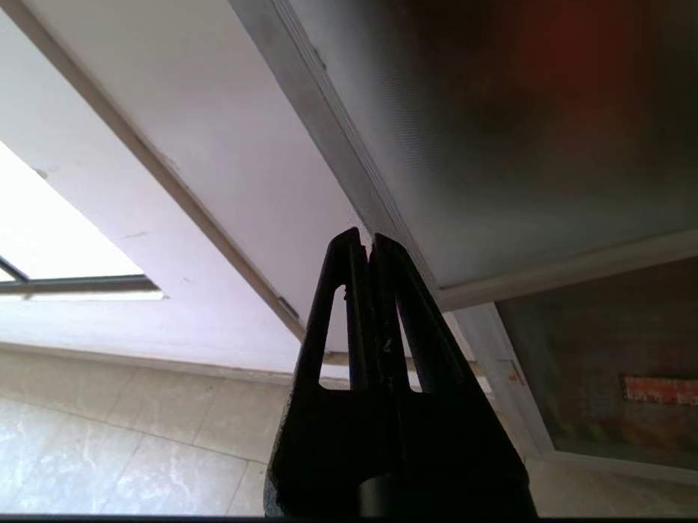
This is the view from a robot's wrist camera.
The spot at pixel <203, 275> lies at roughly 131 cm from the camera.
The range from the camera to the spot at pixel <272, 190> is 98 cm.
When the spot at pixel <17, 242> and the spot at pixel <64, 424> are compared by camera distance, the farther is the spot at pixel <64, 424>.
The camera is separated from the spot at pixel <66, 401> by 223 cm.
Looking through the camera, the spot at pixel <206, 483> is about 160 cm away.
The image puts the spot at pixel <27, 307> at a depth of 210 cm.
